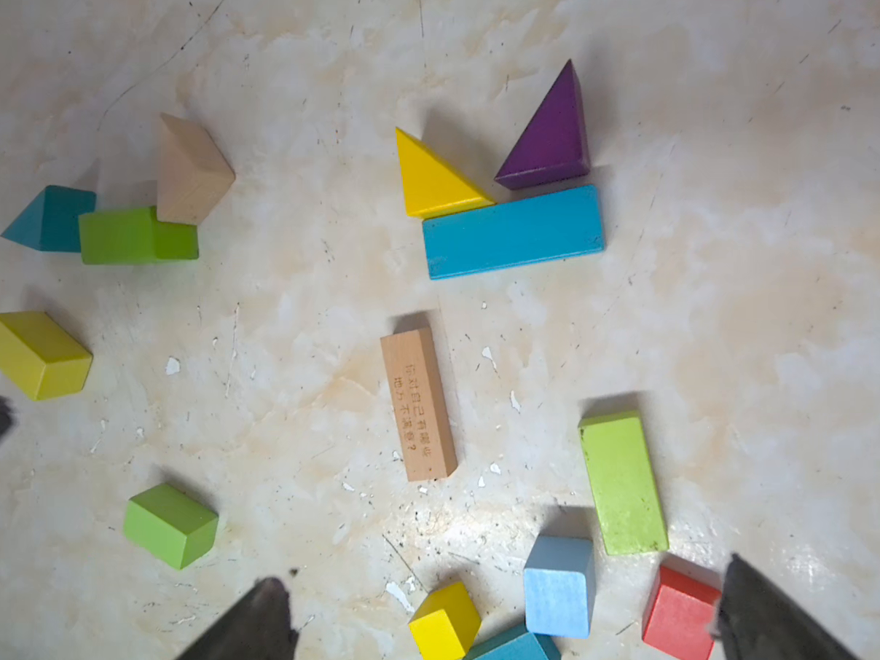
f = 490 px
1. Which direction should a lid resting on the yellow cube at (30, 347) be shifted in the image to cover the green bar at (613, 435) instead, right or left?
Right.
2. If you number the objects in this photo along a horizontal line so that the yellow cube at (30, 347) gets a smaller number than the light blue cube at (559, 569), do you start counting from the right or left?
Left.
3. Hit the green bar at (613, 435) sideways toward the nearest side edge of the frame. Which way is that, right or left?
Right.
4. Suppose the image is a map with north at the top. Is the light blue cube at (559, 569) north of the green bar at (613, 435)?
No.
